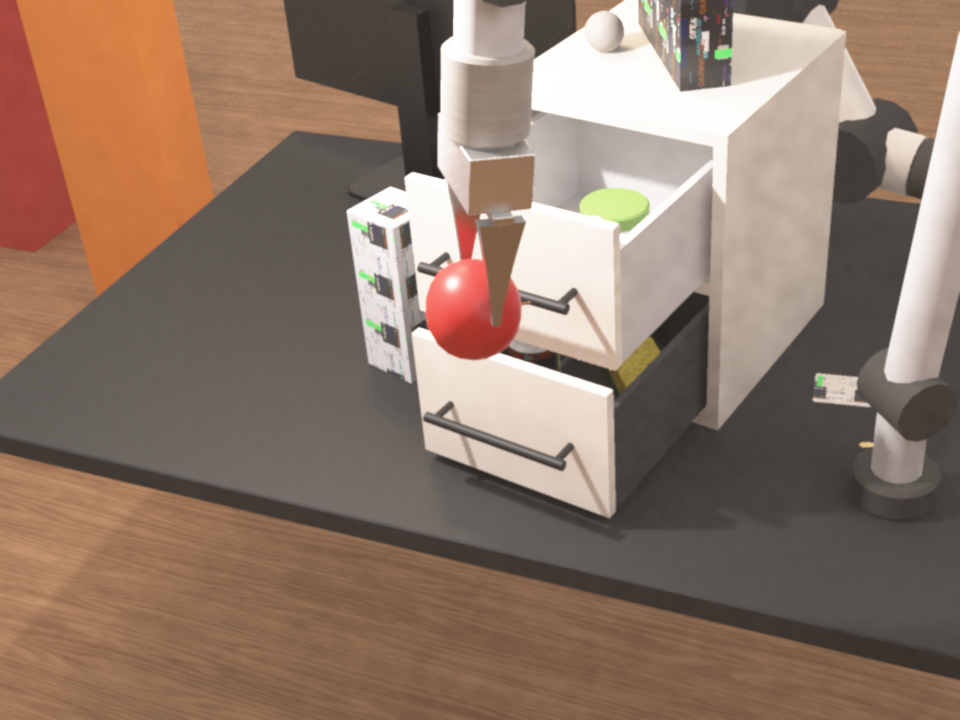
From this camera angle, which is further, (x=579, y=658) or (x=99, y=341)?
(x=579, y=658)

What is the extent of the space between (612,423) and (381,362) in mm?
406

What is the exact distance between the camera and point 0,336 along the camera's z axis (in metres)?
3.074

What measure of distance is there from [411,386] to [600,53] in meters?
0.434

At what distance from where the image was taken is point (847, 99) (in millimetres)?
1605

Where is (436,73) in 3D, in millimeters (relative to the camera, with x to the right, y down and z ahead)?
(-60, -396, 1858)

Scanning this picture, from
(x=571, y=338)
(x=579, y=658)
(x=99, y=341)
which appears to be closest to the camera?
(x=571, y=338)

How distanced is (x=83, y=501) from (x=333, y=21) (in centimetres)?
111.4

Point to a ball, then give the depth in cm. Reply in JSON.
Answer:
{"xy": [604, 31], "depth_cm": 143.0}

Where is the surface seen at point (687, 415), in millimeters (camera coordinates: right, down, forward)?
(221, 59, 1436)

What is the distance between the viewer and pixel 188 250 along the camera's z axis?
1884 mm

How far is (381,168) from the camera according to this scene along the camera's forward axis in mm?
2032

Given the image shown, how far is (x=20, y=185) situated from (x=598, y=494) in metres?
2.407

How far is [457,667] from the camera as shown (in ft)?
7.017

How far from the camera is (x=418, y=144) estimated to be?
6.273 feet

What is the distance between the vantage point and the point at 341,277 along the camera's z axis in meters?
1.791

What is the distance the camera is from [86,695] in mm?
2147

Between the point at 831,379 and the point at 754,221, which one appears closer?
the point at 754,221
